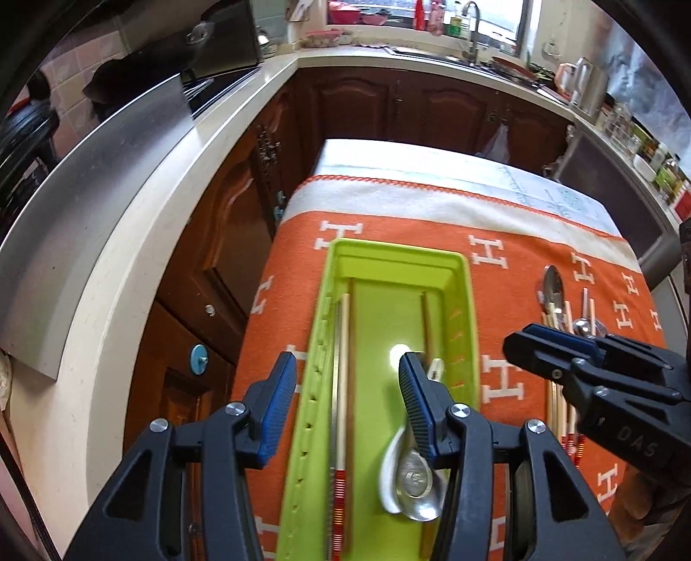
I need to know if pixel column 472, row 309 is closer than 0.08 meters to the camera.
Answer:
no
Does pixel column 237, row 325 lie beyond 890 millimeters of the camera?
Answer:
no
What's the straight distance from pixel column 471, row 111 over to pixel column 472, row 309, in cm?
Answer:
90.9
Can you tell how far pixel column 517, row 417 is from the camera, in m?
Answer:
0.184
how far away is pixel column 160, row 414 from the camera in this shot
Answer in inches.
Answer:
7.8
